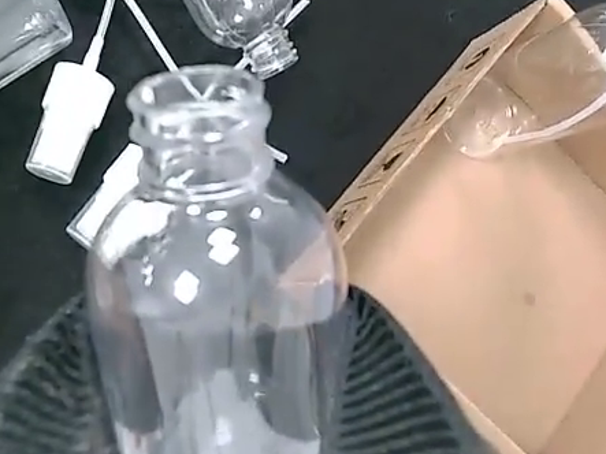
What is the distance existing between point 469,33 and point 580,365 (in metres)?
0.165

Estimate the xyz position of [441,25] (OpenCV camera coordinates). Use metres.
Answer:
(0.065, -0.095, 0.296)

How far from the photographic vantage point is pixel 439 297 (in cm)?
28.6

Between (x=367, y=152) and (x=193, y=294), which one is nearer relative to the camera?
(x=193, y=294)

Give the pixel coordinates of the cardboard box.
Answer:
[534,283]

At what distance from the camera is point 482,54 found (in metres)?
0.267

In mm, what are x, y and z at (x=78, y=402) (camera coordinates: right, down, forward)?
(-36, 28, 97)

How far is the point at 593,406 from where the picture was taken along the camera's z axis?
295 millimetres

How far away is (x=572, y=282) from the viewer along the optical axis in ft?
1.008

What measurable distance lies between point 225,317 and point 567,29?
0.657 ft

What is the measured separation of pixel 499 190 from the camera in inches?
11.73

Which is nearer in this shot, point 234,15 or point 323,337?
point 323,337

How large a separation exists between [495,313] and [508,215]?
4.6cm

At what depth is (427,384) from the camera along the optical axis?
0.327 feet

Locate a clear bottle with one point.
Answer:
(212, 242)

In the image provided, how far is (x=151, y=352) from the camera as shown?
10.3cm

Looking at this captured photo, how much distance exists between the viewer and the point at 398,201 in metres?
0.282

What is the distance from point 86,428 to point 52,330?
0.82 inches
